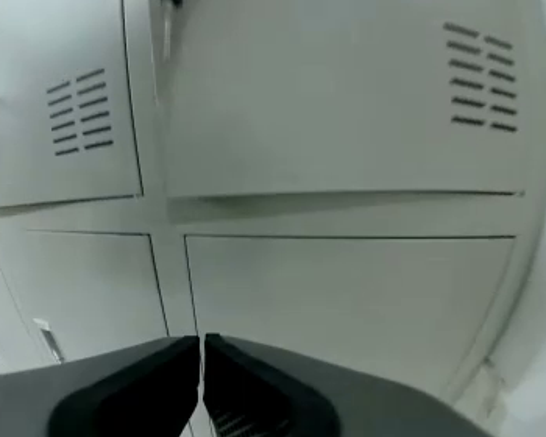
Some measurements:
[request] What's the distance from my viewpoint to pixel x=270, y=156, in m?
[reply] Around 0.128 m.
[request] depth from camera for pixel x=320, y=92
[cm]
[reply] Around 11.9 cm.
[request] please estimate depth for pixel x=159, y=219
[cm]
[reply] Around 15.8 cm.
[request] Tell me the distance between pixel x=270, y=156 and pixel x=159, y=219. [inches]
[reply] Around 3.6 in.
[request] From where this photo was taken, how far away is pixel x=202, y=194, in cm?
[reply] Around 13.3 cm.
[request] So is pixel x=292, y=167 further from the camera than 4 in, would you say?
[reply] Yes.
